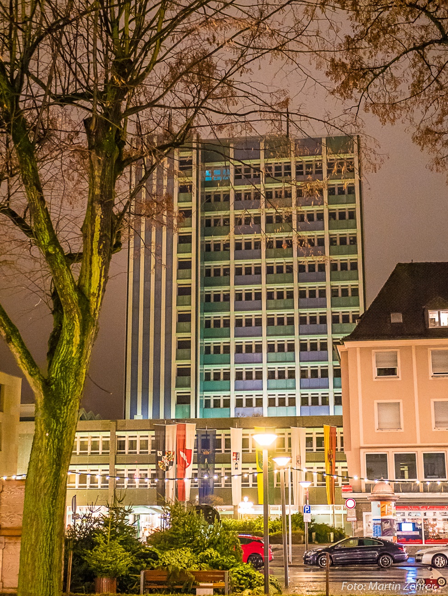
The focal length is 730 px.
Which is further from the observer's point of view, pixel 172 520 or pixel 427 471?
pixel 427 471

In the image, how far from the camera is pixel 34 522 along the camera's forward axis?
824 centimetres

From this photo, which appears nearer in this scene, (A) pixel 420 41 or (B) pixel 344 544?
(A) pixel 420 41

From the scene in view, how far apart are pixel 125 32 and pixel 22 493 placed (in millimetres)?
8570

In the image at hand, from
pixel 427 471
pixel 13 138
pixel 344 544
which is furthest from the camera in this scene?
pixel 427 471

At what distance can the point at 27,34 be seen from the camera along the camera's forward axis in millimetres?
8336

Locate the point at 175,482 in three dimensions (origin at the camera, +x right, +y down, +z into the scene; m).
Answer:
(-3.43, 13.01, 51.28)

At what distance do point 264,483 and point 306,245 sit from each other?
8549 mm

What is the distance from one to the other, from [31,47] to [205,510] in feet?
70.2

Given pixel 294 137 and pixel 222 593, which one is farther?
pixel 222 593

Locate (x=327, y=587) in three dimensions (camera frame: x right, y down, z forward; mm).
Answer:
(2088, 5812, 14664)

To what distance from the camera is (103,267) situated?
9219 millimetres

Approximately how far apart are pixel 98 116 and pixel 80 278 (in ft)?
6.59

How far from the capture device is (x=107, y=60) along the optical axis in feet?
29.1

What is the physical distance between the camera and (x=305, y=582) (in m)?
23.1

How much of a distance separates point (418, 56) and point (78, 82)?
4.29 metres

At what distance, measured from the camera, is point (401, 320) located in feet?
136

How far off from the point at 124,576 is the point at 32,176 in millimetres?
9353

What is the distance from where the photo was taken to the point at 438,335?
4041 cm

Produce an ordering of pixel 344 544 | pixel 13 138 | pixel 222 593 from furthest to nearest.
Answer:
pixel 344 544 → pixel 222 593 → pixel 13 138

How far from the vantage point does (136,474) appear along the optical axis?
67.1 meters

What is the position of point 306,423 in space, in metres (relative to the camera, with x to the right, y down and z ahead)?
(7.64, 11.58, 67.38)

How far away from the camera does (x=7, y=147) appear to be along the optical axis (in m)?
9.67
